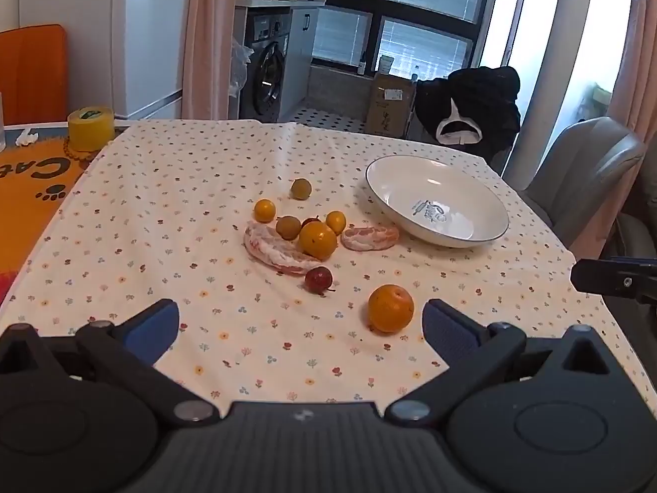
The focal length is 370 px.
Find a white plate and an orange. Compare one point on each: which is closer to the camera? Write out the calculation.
White plate: at (431, 199), depth ≈ 51.5 cm
Orange: at (390, 305), depth ≈ 30.3 cm
Comparison: 30.3 < 51.5
Closer to the camera: orange
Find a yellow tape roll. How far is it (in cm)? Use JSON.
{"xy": [91, 125], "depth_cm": 49.2}
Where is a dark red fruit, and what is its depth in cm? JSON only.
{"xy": [318, 280], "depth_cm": 33.5}
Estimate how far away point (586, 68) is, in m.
1.032
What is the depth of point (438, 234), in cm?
39.1
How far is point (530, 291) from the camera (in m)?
0.381
